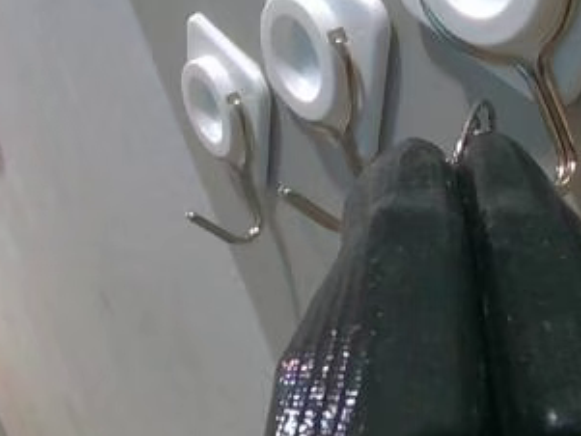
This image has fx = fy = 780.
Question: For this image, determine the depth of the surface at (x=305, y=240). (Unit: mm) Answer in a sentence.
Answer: Relative to the camera, the surface at (x=305, y=240) sits at a depth of 238 mm.

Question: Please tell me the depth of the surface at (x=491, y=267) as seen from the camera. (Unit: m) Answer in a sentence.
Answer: From the viewpoint of this photo, the surface at (x=491, y=267) is 0.07 m away.

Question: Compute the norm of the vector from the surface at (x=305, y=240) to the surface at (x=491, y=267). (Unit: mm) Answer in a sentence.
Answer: In the real scene, the surface at (x=305, y=240) and the surface at (x=491, y=267) are separated by 169 mm, point to point.

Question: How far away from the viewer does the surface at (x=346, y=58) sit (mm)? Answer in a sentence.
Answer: Looking through the camera, the surface at (x=346, y=58) is about 164 mm away.

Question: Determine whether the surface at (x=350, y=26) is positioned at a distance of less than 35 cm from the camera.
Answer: Yes.

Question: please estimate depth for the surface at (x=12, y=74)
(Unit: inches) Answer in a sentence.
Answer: From where the picture was taken, the surface at (x=12, y=74) is about 19 in away.

